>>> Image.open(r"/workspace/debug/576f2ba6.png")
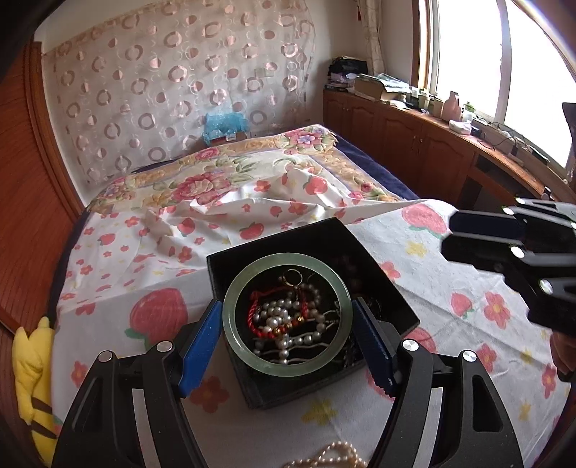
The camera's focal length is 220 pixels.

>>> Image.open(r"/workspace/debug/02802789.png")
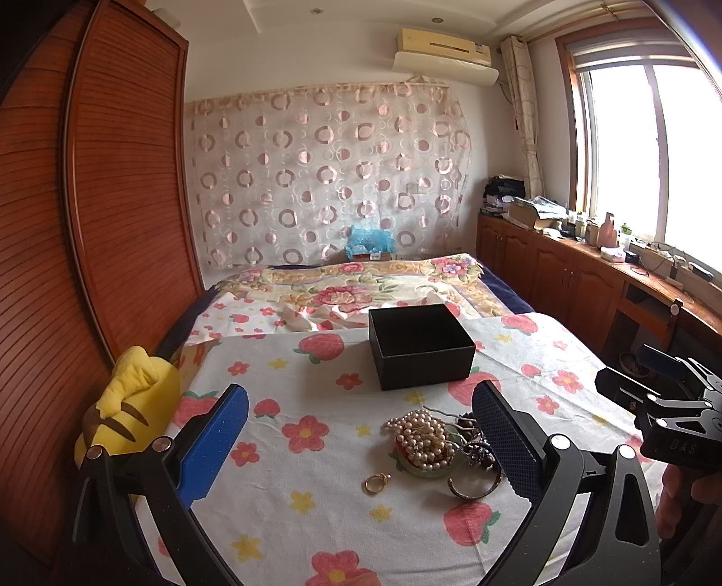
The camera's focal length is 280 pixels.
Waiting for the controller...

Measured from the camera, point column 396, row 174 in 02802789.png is 2.015 m away.
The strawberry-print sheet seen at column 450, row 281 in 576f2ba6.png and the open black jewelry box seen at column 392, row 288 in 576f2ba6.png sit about 0.135 m from each other.
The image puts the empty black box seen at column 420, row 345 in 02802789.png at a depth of 0.434 m.
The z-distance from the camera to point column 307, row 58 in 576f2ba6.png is 1.444 m.
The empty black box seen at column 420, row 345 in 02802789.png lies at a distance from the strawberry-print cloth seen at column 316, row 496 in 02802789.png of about 0.282 m.
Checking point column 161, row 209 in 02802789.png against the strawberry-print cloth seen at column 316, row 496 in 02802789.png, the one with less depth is the strawberry-print cloth seen at column 316, row 496 in 02802789.png.
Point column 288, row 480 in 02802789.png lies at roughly 0.235 m from the camera.
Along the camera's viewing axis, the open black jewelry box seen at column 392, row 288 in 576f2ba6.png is 0.154 m out.
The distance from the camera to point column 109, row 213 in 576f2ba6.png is 0.741 m.
